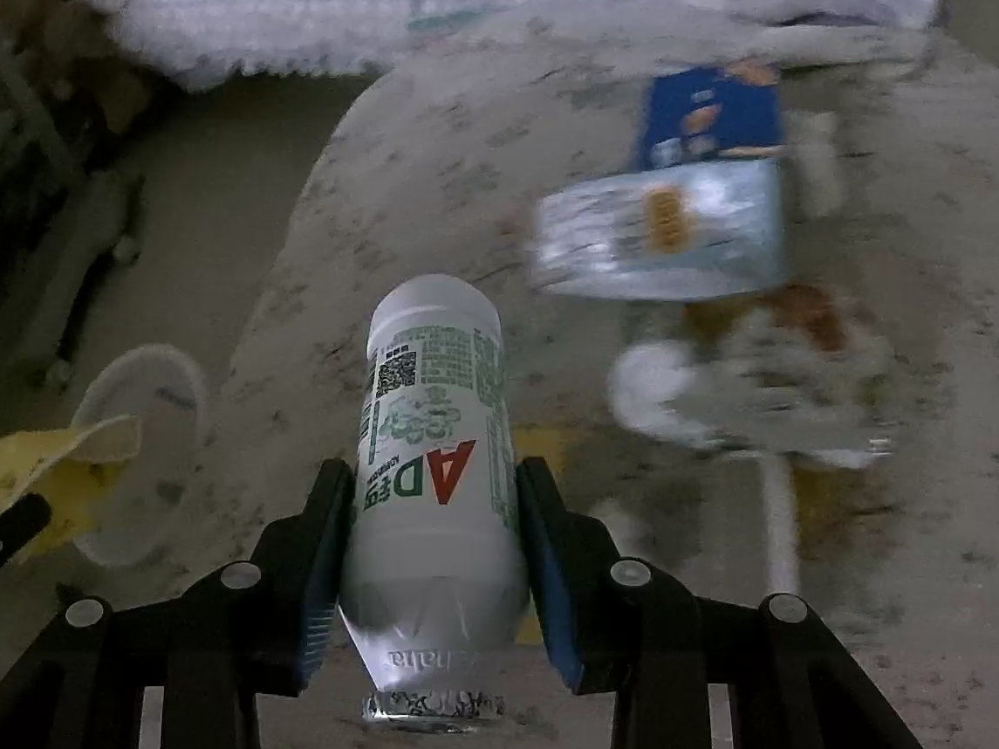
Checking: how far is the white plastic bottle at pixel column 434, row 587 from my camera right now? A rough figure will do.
8 centimeters
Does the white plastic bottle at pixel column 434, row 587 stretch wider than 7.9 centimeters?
no
